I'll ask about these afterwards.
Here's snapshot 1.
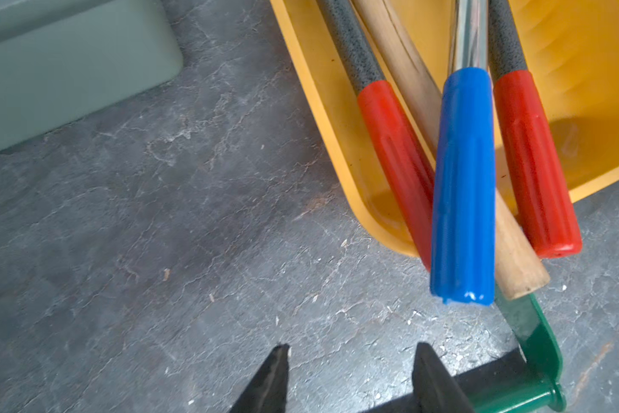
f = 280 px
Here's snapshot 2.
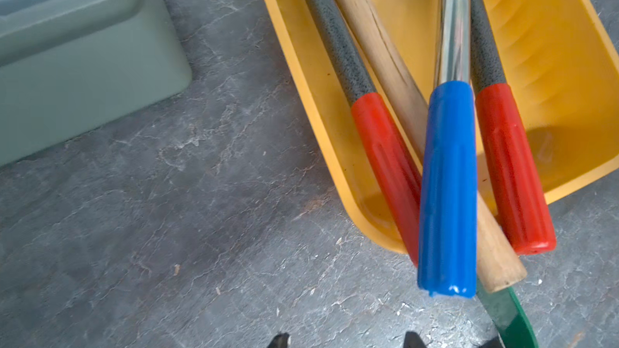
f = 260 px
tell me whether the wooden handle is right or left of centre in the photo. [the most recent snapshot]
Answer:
right
